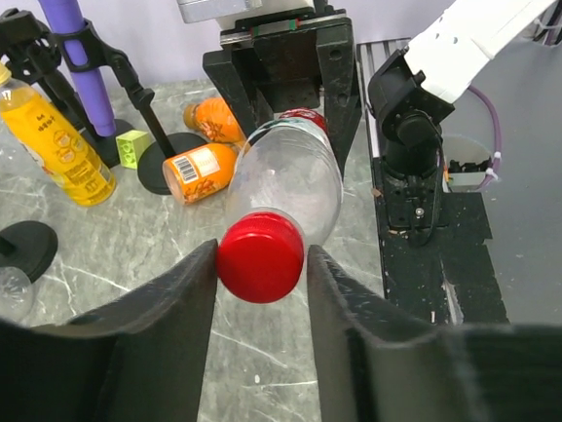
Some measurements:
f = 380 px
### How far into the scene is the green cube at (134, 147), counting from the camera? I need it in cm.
57.1 centimeters

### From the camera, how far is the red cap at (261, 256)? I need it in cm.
13.2 centimeters

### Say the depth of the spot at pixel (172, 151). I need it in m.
0.552 meters

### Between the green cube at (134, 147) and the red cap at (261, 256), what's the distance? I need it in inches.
19.7 inches

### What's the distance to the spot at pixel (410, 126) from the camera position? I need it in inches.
15.3 inches

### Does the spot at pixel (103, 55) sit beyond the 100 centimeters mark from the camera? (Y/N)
N

